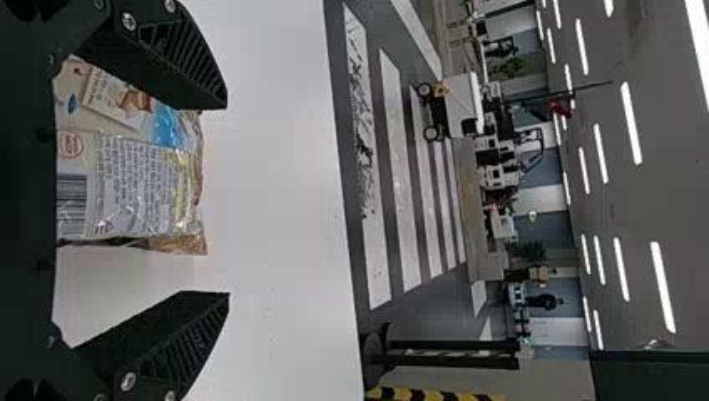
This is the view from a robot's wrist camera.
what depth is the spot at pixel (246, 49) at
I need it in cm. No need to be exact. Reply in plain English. The spot at pixel (246, 49) is at a depth of 44 centimeters.
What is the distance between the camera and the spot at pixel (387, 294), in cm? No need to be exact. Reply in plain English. Measured from the camera, the spot at pixel (387, 294) is 275 centimeters away.
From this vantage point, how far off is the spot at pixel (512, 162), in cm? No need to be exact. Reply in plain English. The spot at pixel (512, 162) has a depth from the camera of 930 centimeters.
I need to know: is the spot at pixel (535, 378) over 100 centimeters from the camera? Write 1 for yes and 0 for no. 1
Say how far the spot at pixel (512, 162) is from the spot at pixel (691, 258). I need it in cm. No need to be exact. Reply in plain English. Going straight from the spot at pixel (512, 162) to the spot at pixel (691, 258) covers 545 centimeters.
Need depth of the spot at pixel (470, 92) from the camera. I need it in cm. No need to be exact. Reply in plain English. The depth of the spot at pixel (470, 92) is 432 centimeters.
